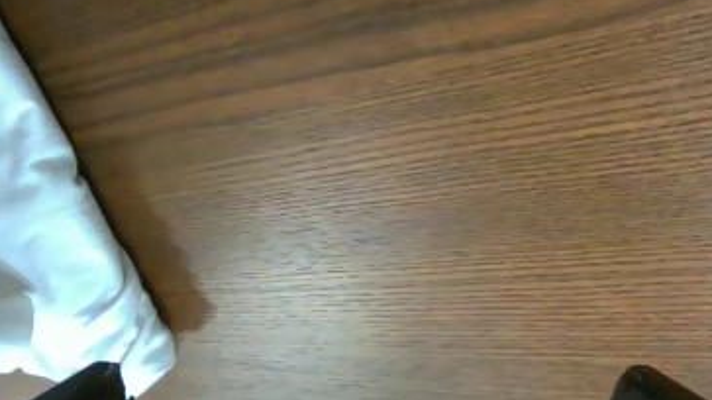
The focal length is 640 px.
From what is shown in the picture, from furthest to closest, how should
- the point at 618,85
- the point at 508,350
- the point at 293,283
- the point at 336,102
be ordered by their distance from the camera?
1. the point at 293,283
2. the point at 508,350
3. the point at 336,102
4. the point at 618,85

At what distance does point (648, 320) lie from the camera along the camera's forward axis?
183 millimetres

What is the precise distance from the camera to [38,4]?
0.218m

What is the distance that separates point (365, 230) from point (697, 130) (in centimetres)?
10.2

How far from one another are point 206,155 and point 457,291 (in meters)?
0.097

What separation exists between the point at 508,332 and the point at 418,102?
0.082 metres

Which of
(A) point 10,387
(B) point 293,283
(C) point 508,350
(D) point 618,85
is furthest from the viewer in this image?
(A) point 10,387

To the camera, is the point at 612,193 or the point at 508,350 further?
the point at 508,350

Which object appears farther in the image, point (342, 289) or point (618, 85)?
point (342, 289)

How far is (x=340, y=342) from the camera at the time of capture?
0.800ft

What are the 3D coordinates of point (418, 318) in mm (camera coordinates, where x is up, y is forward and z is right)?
(-40, 221, 22)

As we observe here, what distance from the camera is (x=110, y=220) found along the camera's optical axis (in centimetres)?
26.4

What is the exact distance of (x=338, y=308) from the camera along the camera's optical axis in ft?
0.771

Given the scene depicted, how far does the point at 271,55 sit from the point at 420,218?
0.067 m

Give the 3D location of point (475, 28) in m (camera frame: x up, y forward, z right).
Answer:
(0.044, 0.159, 0.030)

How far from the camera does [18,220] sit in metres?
0.237

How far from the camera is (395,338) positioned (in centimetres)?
23.1

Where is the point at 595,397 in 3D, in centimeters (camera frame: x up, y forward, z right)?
(-6.3, 20.7, 7.7)

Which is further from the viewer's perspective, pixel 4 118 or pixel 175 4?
pixel 4 118

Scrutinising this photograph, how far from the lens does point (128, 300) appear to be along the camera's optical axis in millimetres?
258

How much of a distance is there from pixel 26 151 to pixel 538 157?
0.582 ft

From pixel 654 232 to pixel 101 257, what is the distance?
194 mm

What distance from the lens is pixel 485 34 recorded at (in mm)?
158
